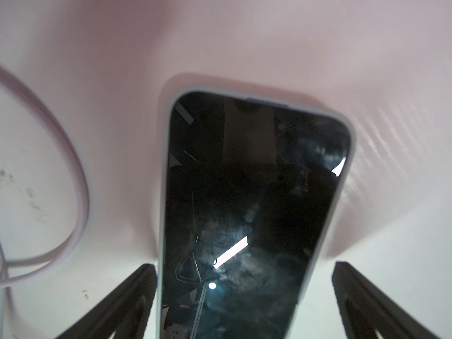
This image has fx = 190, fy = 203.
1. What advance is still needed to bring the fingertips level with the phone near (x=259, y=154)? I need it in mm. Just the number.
10
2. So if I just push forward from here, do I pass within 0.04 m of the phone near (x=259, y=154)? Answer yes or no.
No.
